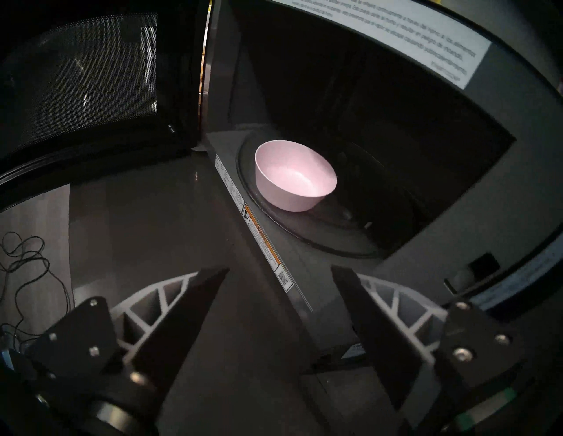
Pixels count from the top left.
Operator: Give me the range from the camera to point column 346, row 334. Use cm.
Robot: 18.8
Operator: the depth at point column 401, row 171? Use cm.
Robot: 44.3
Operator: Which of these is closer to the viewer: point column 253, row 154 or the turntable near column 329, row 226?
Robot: turntable near column 329, row 226
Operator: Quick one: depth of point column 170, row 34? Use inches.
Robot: 9.3
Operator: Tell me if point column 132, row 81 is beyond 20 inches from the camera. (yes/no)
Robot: no
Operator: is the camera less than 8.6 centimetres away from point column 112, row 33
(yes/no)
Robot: no
